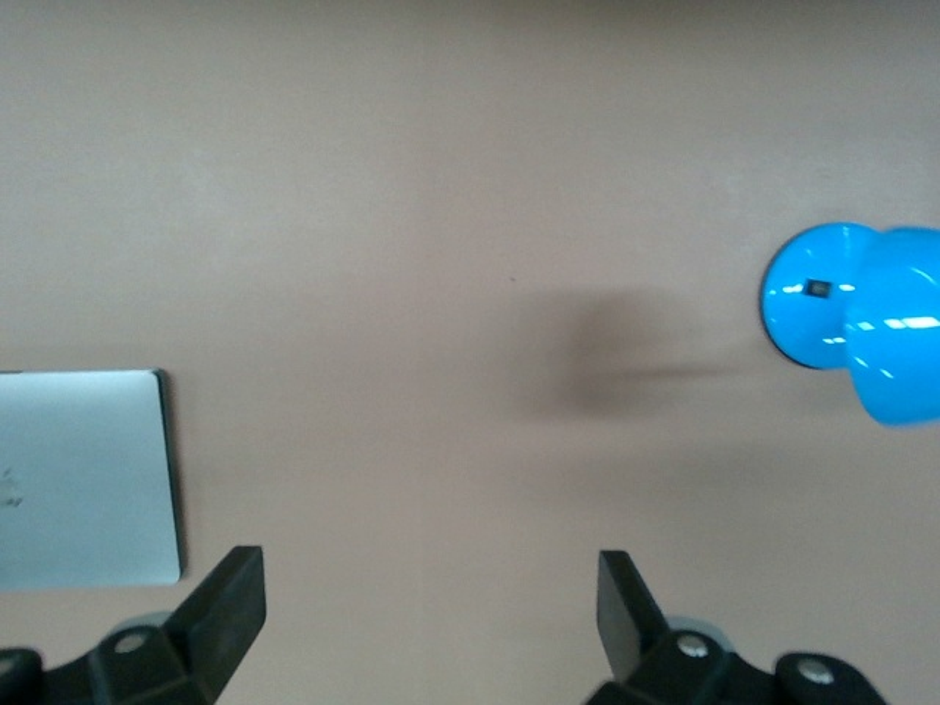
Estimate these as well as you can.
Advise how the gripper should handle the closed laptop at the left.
Gently, without pressing on the lid
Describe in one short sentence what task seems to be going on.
An open gripper is held over a surface with a few objects on it, but the exact task isn't clear.
The blue lamp at (x=859, y=313): offset from the fingertips, in the hand frame in m?
right: 0.230 / up: 0.065 / forward: 0.160
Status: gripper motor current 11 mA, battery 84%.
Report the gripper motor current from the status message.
11 mA
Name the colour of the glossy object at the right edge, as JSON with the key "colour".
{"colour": "blue"}
